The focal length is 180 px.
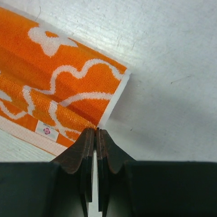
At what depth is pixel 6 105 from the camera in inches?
8.44

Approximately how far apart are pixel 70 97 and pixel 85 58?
4.2 cm

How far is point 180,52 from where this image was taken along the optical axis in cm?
19.2

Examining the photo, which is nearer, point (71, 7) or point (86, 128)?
point (86, 128)

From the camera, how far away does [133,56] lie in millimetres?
197

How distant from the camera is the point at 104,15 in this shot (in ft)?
0.63

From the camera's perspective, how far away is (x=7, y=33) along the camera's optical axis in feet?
0.60

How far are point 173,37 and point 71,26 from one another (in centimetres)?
11.0

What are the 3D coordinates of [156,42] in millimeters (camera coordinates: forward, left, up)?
(192, -51, 70)

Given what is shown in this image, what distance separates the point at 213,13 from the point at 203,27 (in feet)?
0.05

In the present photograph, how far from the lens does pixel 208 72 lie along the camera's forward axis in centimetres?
19.3

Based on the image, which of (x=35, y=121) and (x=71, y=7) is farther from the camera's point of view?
(x=35, y=121)

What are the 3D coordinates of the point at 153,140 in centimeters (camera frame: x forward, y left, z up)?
(21.4, -5.3, -3.8)

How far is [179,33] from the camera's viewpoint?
18.8cm

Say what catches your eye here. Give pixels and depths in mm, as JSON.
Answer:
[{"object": "orange towel", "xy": [43, 68], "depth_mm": 184}]

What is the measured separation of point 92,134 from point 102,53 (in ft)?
0.35

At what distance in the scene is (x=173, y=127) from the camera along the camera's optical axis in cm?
20.8

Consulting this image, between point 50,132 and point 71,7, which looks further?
point 50,132
